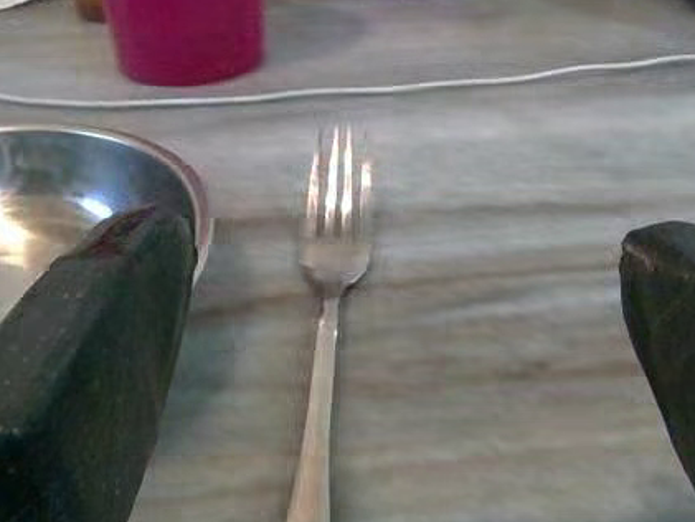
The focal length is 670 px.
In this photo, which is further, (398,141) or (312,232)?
(398,141)

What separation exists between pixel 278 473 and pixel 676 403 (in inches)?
3.75

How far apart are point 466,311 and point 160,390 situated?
0.13 meters

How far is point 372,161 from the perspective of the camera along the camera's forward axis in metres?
0.27

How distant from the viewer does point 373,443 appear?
0.16m

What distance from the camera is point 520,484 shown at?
156mm

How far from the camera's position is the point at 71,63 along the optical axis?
14.50 inches

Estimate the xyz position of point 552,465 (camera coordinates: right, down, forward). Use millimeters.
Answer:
(48, 47, 160)

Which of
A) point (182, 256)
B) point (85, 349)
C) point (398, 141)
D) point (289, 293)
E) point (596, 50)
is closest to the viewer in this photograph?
point (85, 349)

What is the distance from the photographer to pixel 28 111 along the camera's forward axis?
0.32 metres

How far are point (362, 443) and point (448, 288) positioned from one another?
0.06 m

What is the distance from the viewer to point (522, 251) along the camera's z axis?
0.23 m

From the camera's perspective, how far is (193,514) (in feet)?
0.49

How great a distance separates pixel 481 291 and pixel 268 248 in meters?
0.07

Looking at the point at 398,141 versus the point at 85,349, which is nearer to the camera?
the point at 85,349

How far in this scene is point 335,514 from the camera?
0.489ft

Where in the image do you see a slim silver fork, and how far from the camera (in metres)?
(329, 253), 0.217 metres

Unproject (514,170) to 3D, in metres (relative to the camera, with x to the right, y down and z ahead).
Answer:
(0.067, -0.036, 0.266)
